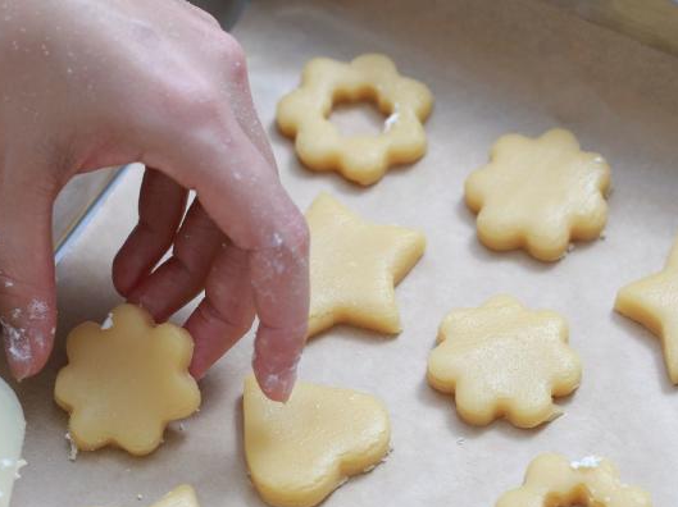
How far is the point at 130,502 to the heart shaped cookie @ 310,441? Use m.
0.061
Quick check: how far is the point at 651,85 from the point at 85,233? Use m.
0.213
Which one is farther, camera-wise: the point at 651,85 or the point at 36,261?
point at 651,85
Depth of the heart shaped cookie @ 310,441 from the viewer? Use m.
0.674
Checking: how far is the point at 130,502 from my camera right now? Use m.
0.676
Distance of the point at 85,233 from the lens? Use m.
0.743
